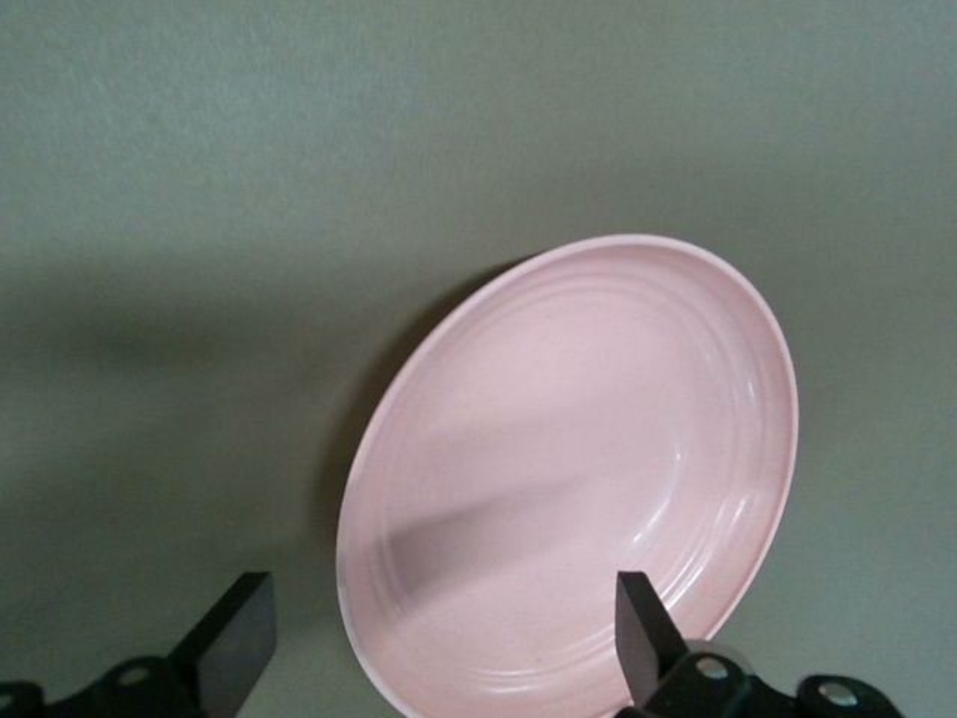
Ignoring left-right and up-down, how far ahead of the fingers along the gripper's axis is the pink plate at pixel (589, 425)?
6.3 cm
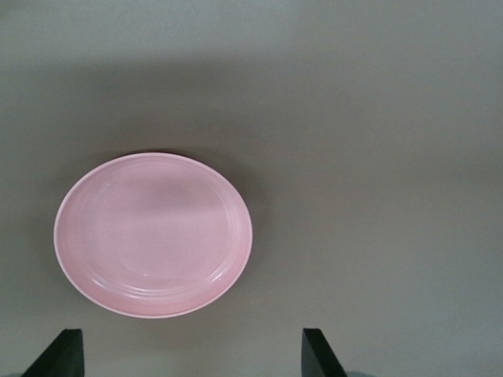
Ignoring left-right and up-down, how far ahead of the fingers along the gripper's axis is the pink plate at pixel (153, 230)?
23.1 cm
